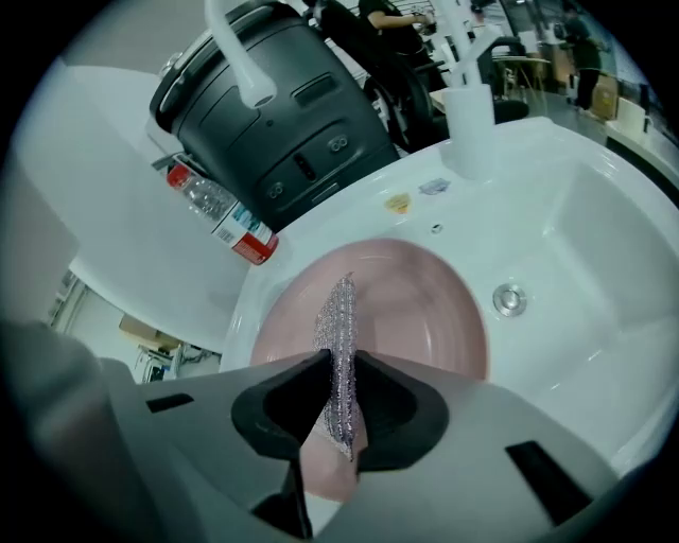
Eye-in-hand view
What distance is there between the scrubber at (340, 317) and point (379, 267)?
(A) 2 in (B) 1 in (C) 5 in (D) 3 in
Answer:
D
what is distance of the scrubber at (340, 317) to the camera
(A) 2 in (B) 3 in (C) 5 in
Answer:
C
Does the camera see point (325, 209) from a shorter distance than point (381, 344)?
(A) No (B) Yes
Answer:
A
Of point (379, 267) and point (301, 135), which has the smaller depth?
(A) point (379, 267) (B) point (301, 135)
Answer:
A
What's the distance from my viewpoint to point (477, 268)?
(A) 1 in (B) 5 in (C) 2 in
Answer:
B
Of point (219, 144) and point (316, 220), which is a longer way from the camera?
(A) point (316, 220) (B) point (219, 144)
Answer:
B
